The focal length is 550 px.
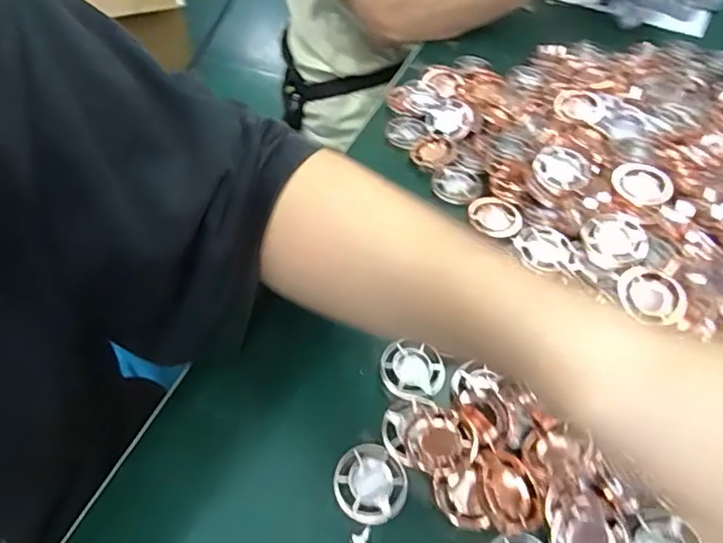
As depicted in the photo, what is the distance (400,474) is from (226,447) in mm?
104

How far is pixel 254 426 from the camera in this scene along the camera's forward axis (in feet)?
1.08

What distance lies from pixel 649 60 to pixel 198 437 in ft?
1.91

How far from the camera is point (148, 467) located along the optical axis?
309 mm

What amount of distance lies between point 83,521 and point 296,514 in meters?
0.11

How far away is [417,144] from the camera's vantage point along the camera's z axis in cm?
48.7

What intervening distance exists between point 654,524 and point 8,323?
0.33 metres

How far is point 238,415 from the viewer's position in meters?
0.33

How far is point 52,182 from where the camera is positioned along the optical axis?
0.21 meters

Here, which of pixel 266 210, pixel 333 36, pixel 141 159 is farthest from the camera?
pixel 333 36

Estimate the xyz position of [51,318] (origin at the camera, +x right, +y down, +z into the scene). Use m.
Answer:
(-0.142, 0.022, 0.250)

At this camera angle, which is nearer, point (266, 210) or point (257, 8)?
point (266, 210)

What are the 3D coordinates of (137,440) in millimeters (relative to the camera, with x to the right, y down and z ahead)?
(-129, 97, 313)

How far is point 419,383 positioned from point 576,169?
0.22 metres

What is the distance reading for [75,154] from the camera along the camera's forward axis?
0.22 meters

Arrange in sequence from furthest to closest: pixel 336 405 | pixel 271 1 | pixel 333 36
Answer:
pixel 271 1
pixel 333 36
pixel 336 405

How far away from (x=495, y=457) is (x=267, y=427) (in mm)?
134

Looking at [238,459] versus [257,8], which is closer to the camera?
[238,459]

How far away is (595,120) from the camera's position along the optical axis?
47.5 cm

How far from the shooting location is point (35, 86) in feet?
0.66

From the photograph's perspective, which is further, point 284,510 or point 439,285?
point 284,510

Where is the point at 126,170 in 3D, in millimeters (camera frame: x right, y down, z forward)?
(-100, -43, 232)

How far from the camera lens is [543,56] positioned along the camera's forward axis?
0.58 m
